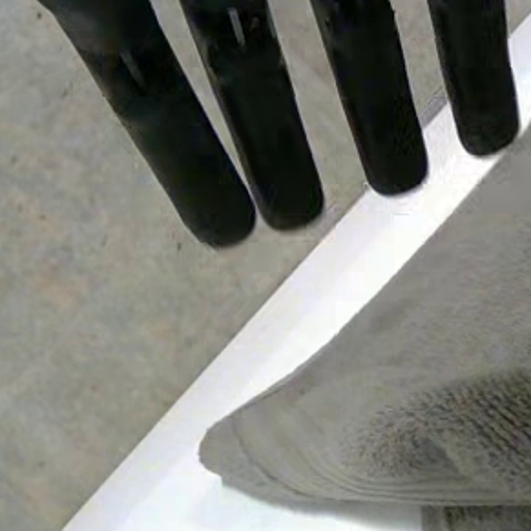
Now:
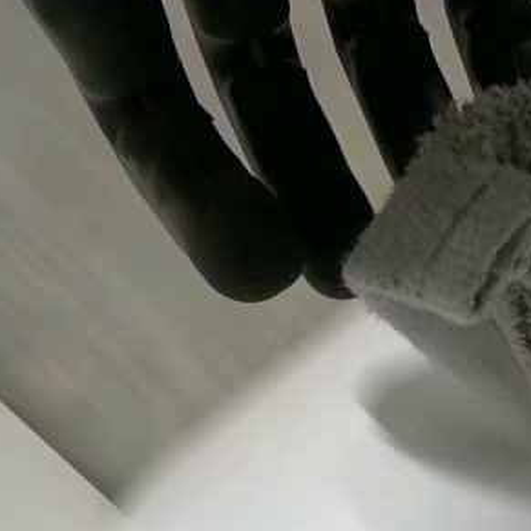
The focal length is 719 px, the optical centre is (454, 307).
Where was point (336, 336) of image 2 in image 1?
[209, 390]
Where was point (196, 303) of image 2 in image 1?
[61, 384]
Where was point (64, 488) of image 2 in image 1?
out of view
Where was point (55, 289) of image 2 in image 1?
out of view
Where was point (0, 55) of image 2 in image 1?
out of view
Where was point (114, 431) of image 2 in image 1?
out of view
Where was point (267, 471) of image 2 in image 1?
out of view
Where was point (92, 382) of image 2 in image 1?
out of view
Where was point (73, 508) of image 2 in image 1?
out of view
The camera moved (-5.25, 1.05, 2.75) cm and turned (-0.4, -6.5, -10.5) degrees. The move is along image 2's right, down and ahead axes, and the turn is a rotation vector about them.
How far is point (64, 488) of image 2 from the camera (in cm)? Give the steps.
Match in image 1: out of view, so can't triangulate
Depth by eye: about 62.7 cm
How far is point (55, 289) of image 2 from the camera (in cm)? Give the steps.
Match in image 1: out of view, so can't triangulate
Depth by eye: about 64.4 cm
